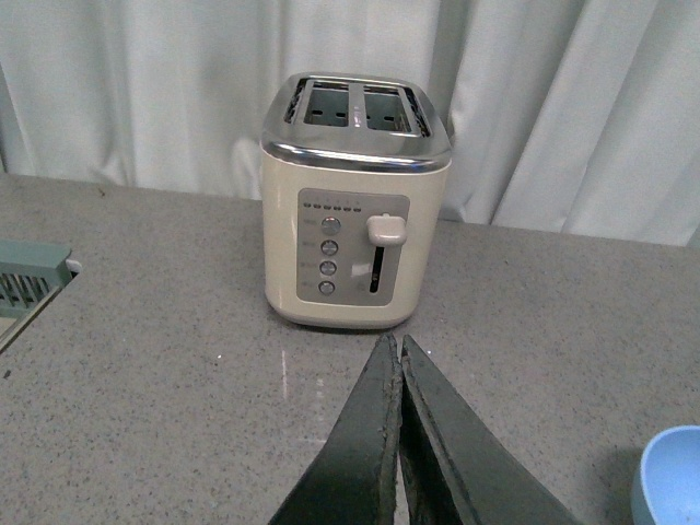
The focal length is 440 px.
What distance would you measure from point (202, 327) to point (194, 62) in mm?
329

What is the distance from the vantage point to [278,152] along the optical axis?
320mm

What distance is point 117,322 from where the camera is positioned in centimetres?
41.5

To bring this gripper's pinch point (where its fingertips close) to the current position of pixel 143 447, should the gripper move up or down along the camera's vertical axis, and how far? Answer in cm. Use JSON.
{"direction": "down", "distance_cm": 11.1}

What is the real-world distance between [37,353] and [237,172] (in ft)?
1.117

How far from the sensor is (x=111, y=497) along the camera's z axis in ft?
0.932

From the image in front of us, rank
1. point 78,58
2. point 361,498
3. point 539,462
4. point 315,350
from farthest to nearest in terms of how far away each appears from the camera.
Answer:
point 78,58, point 315,350, point 539,462, point 361,498

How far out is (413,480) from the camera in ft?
0.269

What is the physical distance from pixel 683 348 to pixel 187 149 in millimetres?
639

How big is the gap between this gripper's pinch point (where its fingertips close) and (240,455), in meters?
0.258

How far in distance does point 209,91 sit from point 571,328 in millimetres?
511

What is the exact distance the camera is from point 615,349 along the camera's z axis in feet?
1.451

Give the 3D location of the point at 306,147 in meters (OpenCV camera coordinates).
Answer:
(-0.031, -0.088, 0.315)

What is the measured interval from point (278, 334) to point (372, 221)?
157mm

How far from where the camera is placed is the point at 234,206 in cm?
61.6

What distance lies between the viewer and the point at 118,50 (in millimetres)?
533

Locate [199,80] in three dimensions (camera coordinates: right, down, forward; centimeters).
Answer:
(-18.6, -23.4, 53.9)

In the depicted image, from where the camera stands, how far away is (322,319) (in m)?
0.402

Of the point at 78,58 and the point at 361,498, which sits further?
the point at 78,58

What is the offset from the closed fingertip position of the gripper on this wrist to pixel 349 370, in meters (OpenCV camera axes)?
(-0.010, 0.072, 0.287)

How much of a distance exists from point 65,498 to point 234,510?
110 millimetres

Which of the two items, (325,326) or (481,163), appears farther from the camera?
(481,163)

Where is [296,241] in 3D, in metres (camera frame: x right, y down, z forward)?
(-0.042, -0.022, 0.351)

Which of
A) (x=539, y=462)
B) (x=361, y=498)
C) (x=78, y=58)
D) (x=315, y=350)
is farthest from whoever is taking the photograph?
(x=78, y=58)

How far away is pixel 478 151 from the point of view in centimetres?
55.2

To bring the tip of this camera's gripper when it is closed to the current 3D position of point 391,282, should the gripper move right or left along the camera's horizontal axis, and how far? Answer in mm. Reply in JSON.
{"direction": "right", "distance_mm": 26}

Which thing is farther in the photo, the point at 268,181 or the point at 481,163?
the point at 481,163
